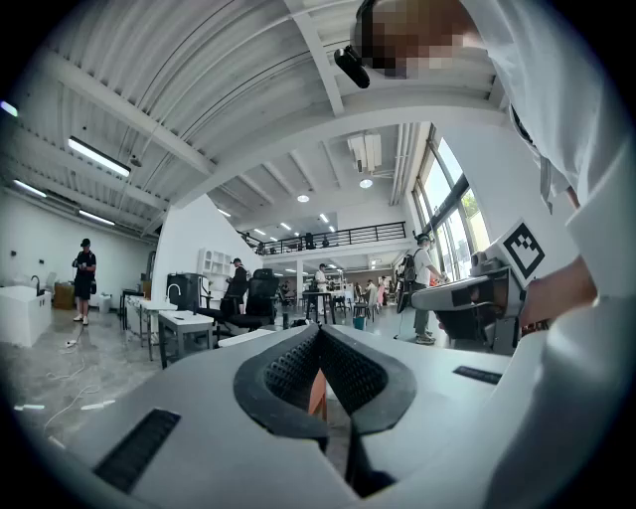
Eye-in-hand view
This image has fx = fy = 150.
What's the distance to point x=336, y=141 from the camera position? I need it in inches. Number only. 195
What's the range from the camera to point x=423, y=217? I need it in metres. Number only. 5.16
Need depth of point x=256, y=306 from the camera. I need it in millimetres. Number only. 2109
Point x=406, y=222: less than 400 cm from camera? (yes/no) no
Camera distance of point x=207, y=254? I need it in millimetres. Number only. 3731
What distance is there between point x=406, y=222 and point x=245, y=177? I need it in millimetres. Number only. 8249
